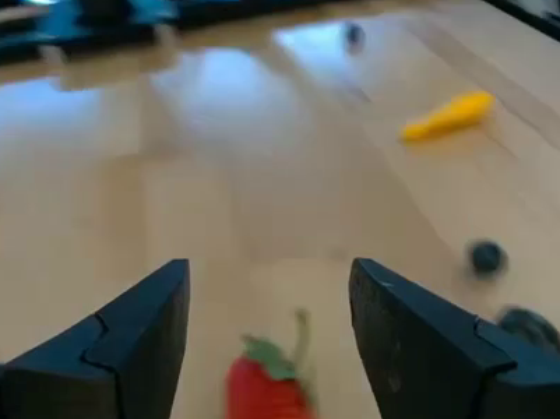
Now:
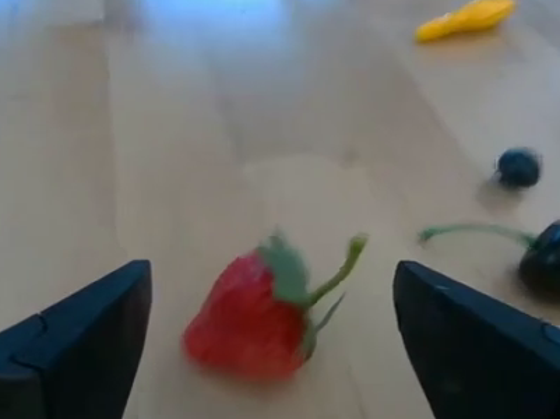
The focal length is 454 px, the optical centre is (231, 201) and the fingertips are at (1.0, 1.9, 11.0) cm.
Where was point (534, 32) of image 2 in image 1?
[515, 122]
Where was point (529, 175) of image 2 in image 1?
[493, 263]
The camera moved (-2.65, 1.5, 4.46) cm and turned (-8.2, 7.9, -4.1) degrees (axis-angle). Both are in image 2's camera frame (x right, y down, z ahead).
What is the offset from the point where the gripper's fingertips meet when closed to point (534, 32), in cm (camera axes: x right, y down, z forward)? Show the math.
Same point in image 1: (515, 122)
Lens distortion: small
Without the rotation = (515, 122) rotated by (8.2, -7.9, 4.1) degrees = (448, 79)
Disparity in x = 448 − 534 = -86 px
Pixels from centre = 448 − 231 = 217 px
Depth = (focal length × move right − pixels from centre × move ahead) ÷ disparity = (454 × (-2.65) − 217 × 4.46) ÷ (-86) = (-1203.1 − 967.82) ÷ (-86) = -2170.92 ÷ (-86) = 25.2 cm
Right of the camera ≈ 17.0 cm
Down from the camera ≈ -9.5 cm
From the fingertips = (right, down, depth) − fingertips = (17.0, -9.5, 25.2) − (1.0, 1.9, 11.0) = (16.0, -11.4, 14.2) cm
Would the fingertips close on that exact spot? no
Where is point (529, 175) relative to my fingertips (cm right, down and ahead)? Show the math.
Same point in image 1: (493, 263)
Lens distortion: small
Without the rotation = (493, 263) rotated by (8.2, -7.9, 4.1) degrees = (410, 211)
Disparity in x = 410 − 529 = -119 px
Pixels from centre = 410 − 231 = 179 px
Depth = (focal length × move right − pixels from centre × move ahead) ÷ disparity = (454 × (-2.65) − 179 × 4.46) ÷ (-119) = (-1203.1 − 798.34) ÷ (-119) = -2001.44 ÷ (-119) = 16.8 cm
Right of the camera ≈ 11.2 cm
Down from the camera ≈ -1.0 cm
From the fingertips = (right, down, depth) − fingertips = (11.2, -1.0, 16.8) − (1.0, 1.9, 11.0) = (10.2, -2.9, 5.8) cm
Would the fingertips close on that exact spot? no
